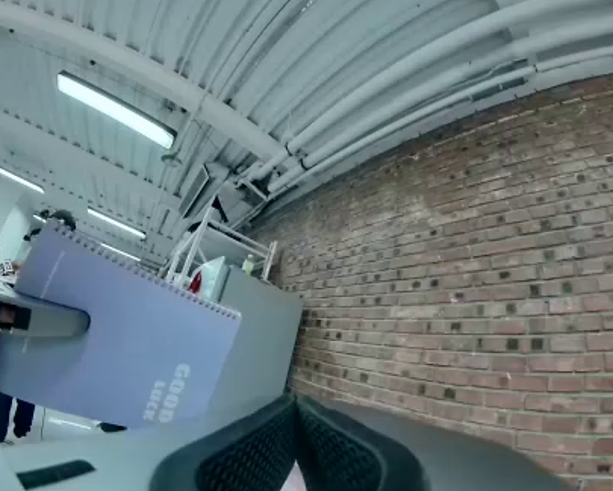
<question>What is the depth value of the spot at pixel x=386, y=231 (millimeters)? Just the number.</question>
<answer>1164</answer>
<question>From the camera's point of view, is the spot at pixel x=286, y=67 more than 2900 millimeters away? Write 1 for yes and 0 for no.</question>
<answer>0</answer>
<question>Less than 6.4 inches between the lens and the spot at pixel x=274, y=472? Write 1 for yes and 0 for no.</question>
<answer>1</answer>
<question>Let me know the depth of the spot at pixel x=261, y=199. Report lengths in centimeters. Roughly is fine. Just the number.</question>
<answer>227</answer>
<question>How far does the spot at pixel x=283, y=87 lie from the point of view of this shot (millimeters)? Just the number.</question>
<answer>1599</answer>
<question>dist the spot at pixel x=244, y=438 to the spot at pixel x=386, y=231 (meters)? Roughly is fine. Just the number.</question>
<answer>1.20</answer>
